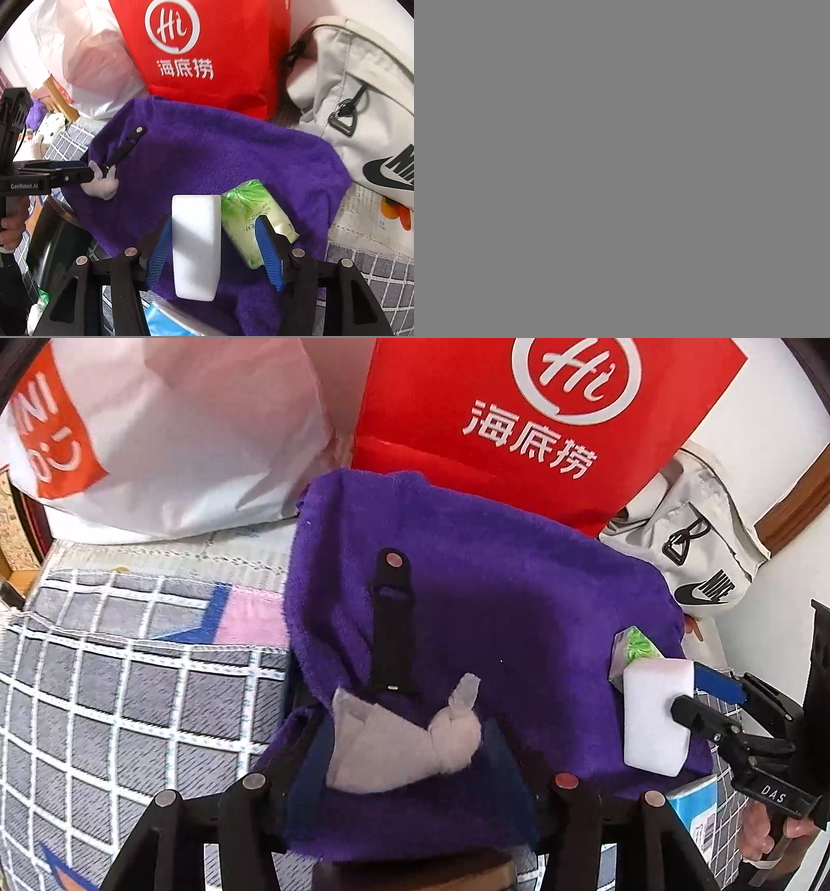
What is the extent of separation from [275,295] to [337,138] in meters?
0.171

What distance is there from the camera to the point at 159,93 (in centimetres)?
27.7

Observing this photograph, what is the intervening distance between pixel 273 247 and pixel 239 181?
0.122 m

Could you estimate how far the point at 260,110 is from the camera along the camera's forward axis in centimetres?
20.5

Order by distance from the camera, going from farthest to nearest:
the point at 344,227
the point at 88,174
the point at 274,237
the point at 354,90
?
the point at 88,174 → the point at 344,227 → the point at 354,90 → the point at 274,237

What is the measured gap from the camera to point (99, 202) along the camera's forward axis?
209 millimetres

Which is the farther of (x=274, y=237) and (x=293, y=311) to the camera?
(x=274, y=237)

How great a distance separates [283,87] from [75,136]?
0.440m

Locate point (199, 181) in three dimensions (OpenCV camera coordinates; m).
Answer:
(-0.009, 0.016, 0.207)

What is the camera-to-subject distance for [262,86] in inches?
6.91

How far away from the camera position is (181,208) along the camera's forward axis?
0.116 metres

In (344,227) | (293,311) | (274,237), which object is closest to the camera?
(293,311)

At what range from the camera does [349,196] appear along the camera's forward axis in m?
0.163

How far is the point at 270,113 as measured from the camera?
21.5 centimetres

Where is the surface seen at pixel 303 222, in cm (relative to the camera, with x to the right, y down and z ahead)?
(9.0, 5.0, 13.9)

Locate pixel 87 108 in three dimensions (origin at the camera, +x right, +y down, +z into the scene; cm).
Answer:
(-25.2, -12.6, 29.1)

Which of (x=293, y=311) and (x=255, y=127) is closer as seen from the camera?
(x=293, y=311)

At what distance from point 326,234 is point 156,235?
5.51 inches

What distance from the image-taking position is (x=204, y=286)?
0.095m

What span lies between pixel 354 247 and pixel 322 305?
2.94 inches

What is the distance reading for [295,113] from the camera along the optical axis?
24.4 centimetres

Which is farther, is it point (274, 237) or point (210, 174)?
point (210, 174)

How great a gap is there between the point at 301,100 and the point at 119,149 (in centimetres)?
27.3
